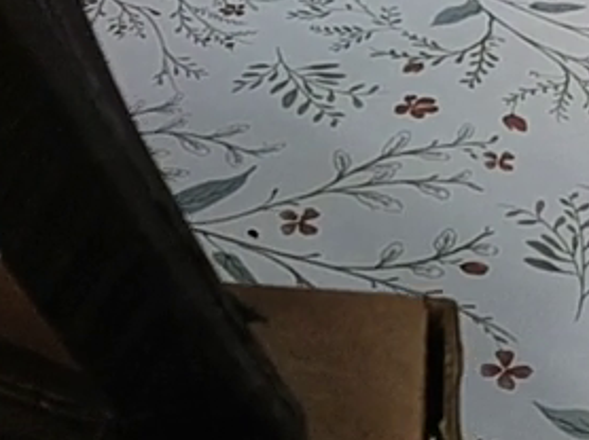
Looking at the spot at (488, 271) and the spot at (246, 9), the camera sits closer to the spot at (488, 271).
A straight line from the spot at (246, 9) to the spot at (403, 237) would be 185 millimeters long.
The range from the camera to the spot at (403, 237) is 224 millimeters.
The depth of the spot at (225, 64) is 315 millimeters.
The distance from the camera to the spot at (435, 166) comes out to 250 millimeters.
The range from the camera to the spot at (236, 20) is 349 millimeters.
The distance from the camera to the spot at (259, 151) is 264 millimeters.
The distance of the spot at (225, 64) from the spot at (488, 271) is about 161 millimeters.
